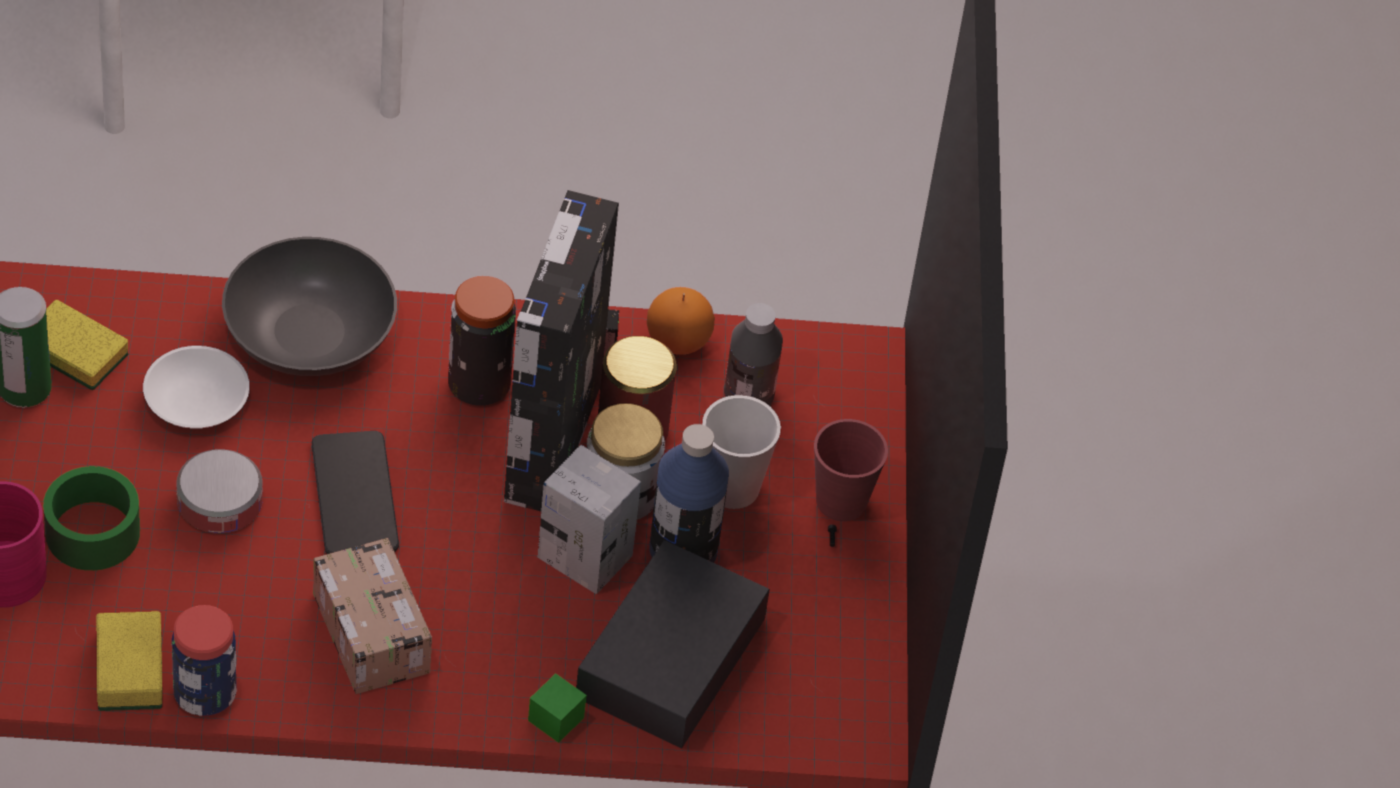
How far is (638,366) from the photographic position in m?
4.007

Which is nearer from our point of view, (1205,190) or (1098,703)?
(1098,703)

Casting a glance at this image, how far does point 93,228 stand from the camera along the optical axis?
5388mm

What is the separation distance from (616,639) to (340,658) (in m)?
0.270

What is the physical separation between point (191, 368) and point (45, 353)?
16.1cm

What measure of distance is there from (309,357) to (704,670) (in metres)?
0.572

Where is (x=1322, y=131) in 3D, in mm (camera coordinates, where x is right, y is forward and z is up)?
(886, 5691, 373)

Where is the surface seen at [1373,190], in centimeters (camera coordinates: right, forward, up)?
(94.7, 562.7, 28.6)

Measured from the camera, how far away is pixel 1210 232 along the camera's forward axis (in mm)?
5551

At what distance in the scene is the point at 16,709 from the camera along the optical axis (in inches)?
150.39

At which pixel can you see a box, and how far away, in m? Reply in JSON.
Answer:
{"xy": [560, 346], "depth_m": 3.816}

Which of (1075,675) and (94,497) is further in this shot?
(1075,675)

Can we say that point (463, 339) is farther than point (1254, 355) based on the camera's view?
No

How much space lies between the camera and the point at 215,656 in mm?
3760

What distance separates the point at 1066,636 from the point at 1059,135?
2.856 ft

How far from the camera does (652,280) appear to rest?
541.2 cm

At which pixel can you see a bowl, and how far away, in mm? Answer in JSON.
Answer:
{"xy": [309, 305], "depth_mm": 4160}

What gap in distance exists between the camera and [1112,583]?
5.153 m

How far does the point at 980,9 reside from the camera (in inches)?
148.13
